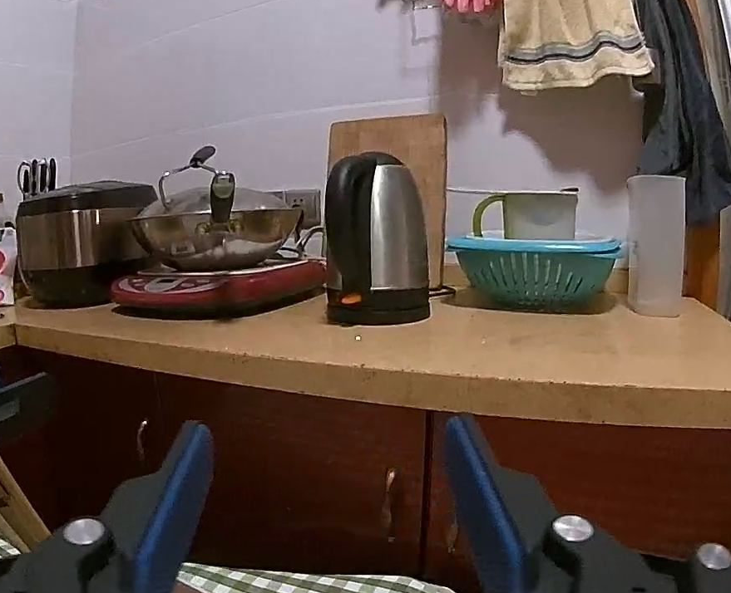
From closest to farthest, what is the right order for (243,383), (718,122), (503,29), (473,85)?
(243,383), (718,122), (503,29), (473,85)

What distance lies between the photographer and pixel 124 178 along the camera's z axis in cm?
132.0

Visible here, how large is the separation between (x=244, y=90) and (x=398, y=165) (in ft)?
2.152

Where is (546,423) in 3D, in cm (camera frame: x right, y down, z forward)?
(17.4, 11.9, 45.4)

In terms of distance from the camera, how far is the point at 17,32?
45.12 inches

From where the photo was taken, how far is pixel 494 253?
0.729 meters

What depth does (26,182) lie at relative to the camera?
38.83 inches

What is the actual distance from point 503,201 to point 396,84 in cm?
40.0

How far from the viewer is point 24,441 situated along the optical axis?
2.447 feet

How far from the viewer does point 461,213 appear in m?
0.878

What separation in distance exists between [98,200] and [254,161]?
1.341 ft

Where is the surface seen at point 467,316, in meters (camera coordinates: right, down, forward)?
(0.146, 0.028, 0.719)

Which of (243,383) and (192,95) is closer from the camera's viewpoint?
(243,383)

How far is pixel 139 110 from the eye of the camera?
4.183ft

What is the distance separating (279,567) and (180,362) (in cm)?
30.3

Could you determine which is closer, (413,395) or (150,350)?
(413,395)

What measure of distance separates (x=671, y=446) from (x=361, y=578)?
1.093ft

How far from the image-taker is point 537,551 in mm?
78

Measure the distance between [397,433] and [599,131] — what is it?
0.734m

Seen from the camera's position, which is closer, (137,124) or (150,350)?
(150,350)

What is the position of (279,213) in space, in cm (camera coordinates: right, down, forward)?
(-14.2, -13.9, 83.1)

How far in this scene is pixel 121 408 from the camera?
665 mm

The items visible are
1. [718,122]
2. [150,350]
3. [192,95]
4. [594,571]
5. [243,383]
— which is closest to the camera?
[594,571]
